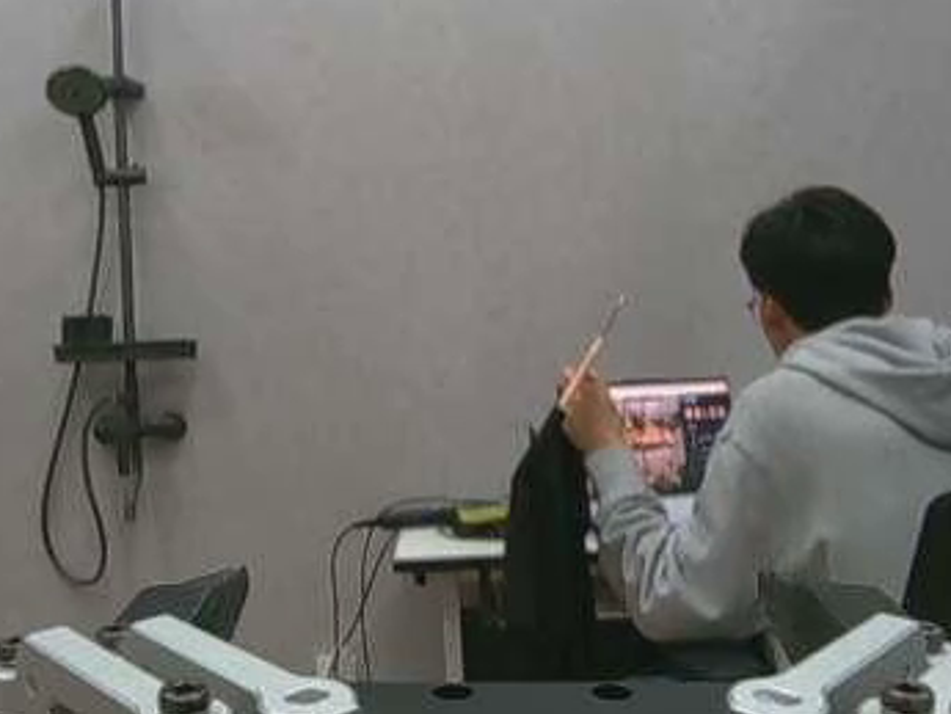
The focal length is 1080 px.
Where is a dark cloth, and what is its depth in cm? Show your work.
Location: (549, 574)
Endpoints: (505, 544), (583, 544)
Size in pixels = 583 - 505 = 78 px
Actual size ~ 9.9 cm
Depth = focal length * actual size / size in pixels = 1080 * 9.9 / 78 = 137.1 cm
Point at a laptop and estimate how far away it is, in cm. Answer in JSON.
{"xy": [676, 417], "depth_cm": 211.9}
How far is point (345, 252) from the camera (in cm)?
230.2
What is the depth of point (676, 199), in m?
2.301
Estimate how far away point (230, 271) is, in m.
2.303
